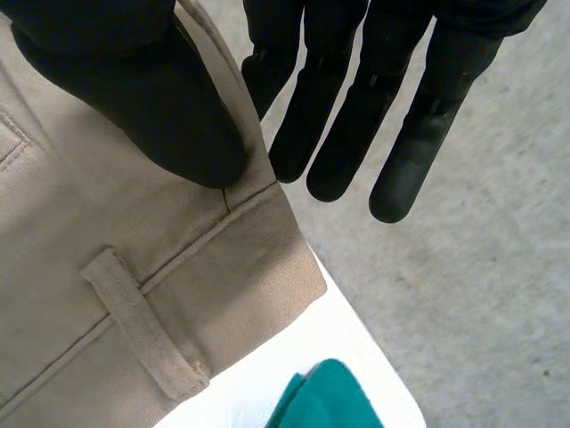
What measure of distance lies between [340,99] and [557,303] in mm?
469

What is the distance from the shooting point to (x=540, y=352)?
21.21 inches

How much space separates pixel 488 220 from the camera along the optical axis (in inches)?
21.44

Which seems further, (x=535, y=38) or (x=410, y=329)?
(x=410, y=329)

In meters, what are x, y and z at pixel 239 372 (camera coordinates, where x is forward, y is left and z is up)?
(0.357, 0.044, -0.164)

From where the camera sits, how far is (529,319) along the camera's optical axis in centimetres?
53.9

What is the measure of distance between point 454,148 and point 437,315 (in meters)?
0.28

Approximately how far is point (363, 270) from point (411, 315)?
11.2cm

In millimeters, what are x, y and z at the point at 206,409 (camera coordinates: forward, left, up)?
(305, 66, -174)

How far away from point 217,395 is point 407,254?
404 mm

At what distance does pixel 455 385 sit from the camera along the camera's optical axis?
0.60m

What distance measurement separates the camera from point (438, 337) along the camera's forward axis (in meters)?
0.60

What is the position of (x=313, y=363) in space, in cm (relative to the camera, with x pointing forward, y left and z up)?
(46.0, -4.1, -20.0)

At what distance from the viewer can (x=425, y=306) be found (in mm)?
602

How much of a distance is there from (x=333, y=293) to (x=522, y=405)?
1.128 ft

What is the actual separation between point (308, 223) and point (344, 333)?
0.21 meters

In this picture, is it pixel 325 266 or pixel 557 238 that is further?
pixel 325 266

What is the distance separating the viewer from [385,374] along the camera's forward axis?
0.60 meters

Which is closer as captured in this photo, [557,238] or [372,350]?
[557,238]

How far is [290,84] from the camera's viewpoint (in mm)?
653

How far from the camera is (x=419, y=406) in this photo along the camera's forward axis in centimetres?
62.8
